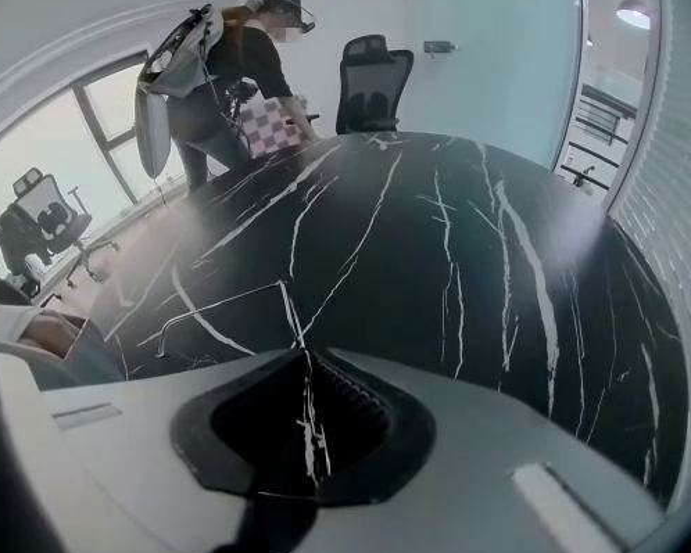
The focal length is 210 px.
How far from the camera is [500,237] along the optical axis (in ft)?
0.67

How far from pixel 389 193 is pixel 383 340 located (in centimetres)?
20.0

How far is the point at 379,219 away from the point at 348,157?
208 mm

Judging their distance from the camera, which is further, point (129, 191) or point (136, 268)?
point (129, 191)

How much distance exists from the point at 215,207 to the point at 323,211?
0.20m

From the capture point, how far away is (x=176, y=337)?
15.3 cm

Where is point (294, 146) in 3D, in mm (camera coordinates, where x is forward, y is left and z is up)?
(442, 120, 324)

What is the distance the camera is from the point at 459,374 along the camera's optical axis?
0.13m

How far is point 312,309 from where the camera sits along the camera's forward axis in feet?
0.55

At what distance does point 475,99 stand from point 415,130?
48.3 centimetres

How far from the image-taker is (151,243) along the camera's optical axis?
246 mm

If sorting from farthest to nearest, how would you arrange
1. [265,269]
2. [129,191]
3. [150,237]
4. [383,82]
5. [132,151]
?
[129,191] > [132,151] > [383,82] > [150,237] > [265,269]

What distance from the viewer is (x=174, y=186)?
1.84 metres

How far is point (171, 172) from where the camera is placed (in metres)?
1.75

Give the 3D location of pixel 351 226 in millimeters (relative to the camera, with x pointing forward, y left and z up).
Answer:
(230, -8, 56)

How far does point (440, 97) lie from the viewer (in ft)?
3.43

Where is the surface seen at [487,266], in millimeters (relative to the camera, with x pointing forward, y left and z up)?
(182, -134, 6)

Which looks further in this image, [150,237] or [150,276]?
[150,237]

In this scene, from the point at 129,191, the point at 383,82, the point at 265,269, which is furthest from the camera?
the point at 129,191

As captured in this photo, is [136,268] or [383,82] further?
[383,82]

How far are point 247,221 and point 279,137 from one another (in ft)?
4.24

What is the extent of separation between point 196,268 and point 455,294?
0.27m

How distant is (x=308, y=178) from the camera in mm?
317
